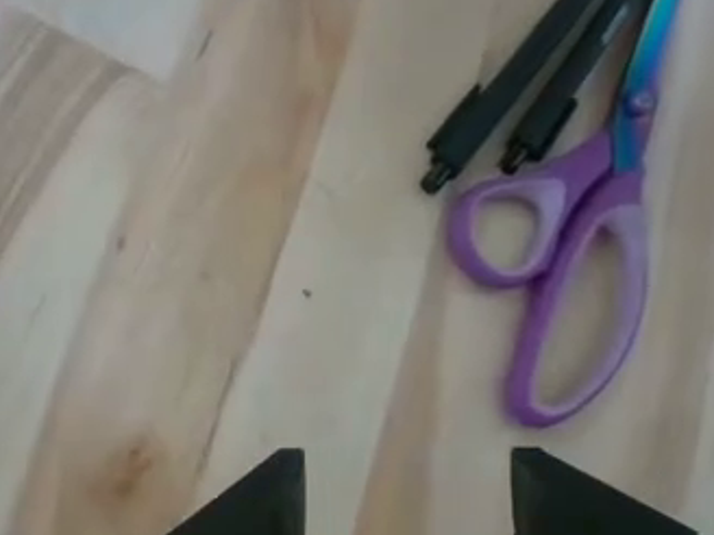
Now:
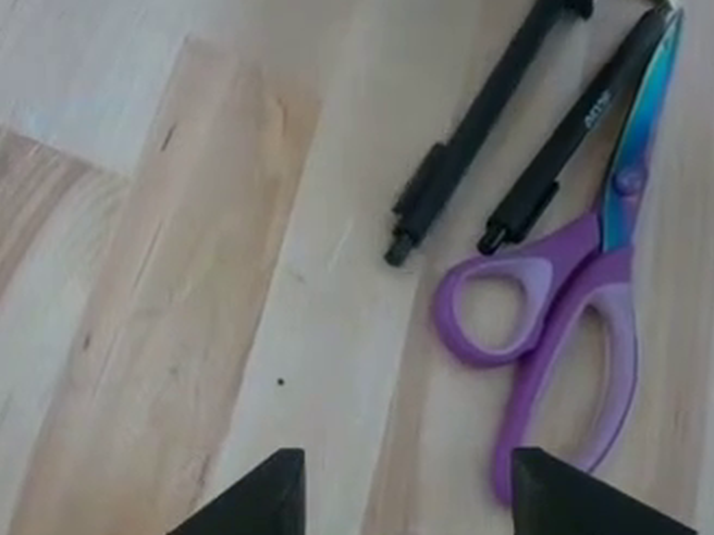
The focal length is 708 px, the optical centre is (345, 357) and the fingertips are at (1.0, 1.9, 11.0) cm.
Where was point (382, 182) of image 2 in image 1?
[414, 108]
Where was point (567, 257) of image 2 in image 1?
[580, 178]
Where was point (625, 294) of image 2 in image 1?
[636, 216]
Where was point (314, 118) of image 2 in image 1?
[348, 32]
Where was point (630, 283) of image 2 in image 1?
[640, 206]
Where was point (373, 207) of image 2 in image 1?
[401, 125]
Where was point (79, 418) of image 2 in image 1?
[112, 316]
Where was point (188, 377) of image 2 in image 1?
[218, 282]
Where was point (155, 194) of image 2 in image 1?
[190, 101]
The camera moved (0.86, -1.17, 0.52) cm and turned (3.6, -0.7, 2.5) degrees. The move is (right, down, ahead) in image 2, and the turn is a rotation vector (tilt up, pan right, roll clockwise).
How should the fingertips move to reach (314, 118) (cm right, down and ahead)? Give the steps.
In image 1: (348, 32)
Lens distortion: small
With the camera's turn undone = (348, 32) rotated by (-3.6, 0.7, -2.5) degrees = (344, 84)
Disparity in y = 84 - 118 = -34 px
Pixels from centre = 84 - 357 = -273 px
Depth = (focal length * move down - pixels from centre * move ahead) / disparity = (708 * (-1.17) - (-273) * 0.52) / (-34) = (-828.36 - (-141.96)) / (-34) = -686.4 / (-34) = 20.2 cm
Right of the camera = (x - centre x) * depth / focal length = (314 - 345) * 20.2 / 708 = -0.9 cm
Down from the camera = (y - centre y) * depth / focal length = (118 - 357) * 20.2 / 708 = -6.8 cm
From the fingertips = (right, down, depth) - fingertips = (-0.9, -6.8, 20.2) - (1.0, 1.9, 11.0) = (-1.9, -8.7, 9.2) cm
If I closed now, would that point be between the fingertips? no
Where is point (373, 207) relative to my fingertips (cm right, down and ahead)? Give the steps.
In image 1: (401, 125)
Lens distortion: small
With the camera's turn undone = (401, 125) rotated by (-3.6, 0.7, -2.5) degrees = (400, 171)
Disparity in y = 171 - 207 = -36 px
Pixels from centre = 171 - 357 = -186 px
Depth = (focal length * move down - pixels from centre * move ahead) / disparity = (708 * (-1.17) - (-186) * 0.52) / (-36) = (-828.36 - (-96.72)) / (-36) = -731.64 / (-36) = 20.3 cm
Right of the camera = (x - centre x) * depth / focal length = (373 - 345) * 20.3 / 708 = 0.8 cm
Down from the camera = (y - centre y) * depth / focal length = (207 - 357) * 20.3 / 708 = -4.3 cm
From the fingertips = (right, down, depth) - fingertips = (0.8, -4.3, 20.3) - (1.0, 1.9, 11.0) = (-0.2, -6.2, 9.3) cm
If I closed now, would that point be between the fingertips? no
